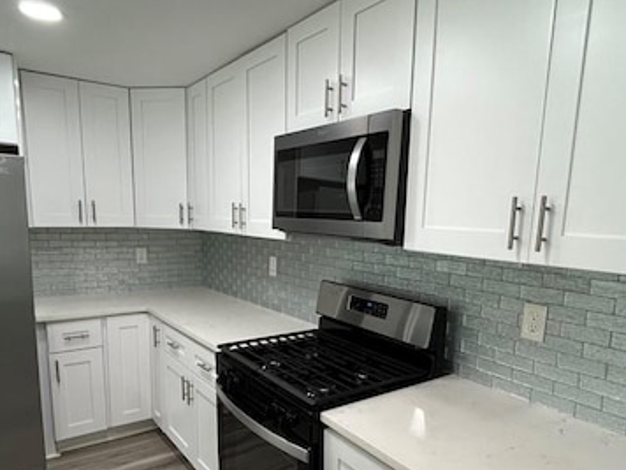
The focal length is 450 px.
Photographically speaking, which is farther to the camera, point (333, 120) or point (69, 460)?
point (69, 460)

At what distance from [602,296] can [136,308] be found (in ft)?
8.56

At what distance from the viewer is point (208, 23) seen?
2.13m

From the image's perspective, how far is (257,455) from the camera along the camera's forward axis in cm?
165

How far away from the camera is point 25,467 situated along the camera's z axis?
2.38 meters

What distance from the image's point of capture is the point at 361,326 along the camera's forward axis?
6.36 ft

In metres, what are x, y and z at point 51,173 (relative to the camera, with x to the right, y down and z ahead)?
(-1.63, -0.36, 2.94)

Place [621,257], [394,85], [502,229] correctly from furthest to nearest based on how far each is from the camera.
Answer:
[394,85] > [502,229] > [621,257]

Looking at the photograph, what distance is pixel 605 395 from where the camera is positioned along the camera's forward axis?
126 centimetres

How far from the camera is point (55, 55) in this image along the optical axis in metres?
2.60

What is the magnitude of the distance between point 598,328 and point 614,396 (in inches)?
8.0

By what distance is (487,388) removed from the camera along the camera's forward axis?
1.56m

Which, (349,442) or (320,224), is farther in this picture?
(320,224)

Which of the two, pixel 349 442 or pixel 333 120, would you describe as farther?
pixel 333 120

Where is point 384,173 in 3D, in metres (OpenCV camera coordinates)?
(0.24, -0.19, 1.56)

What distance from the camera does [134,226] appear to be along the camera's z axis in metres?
3.19

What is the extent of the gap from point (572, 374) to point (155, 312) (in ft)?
7.76

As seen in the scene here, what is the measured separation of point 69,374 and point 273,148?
6.21ft

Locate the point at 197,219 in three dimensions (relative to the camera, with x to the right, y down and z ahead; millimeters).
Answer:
(-762, -78, 3060)

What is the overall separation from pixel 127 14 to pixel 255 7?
571mm

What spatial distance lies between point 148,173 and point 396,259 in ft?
6.60

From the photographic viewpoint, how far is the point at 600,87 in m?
1.07

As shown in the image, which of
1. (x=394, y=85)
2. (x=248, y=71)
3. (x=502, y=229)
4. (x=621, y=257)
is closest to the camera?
(x=621, y=257)
